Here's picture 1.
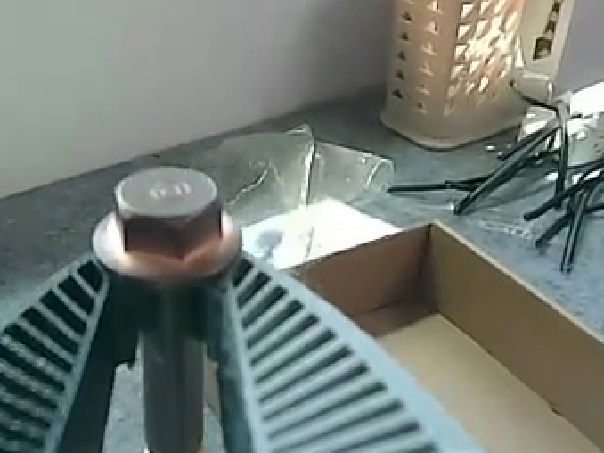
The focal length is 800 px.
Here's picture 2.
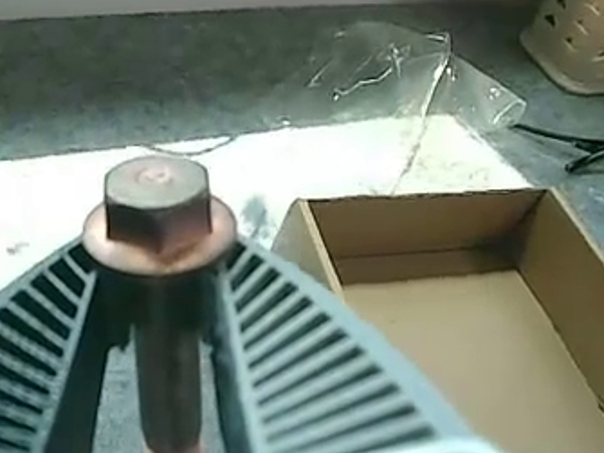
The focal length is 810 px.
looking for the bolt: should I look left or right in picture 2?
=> left
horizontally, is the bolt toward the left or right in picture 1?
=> left
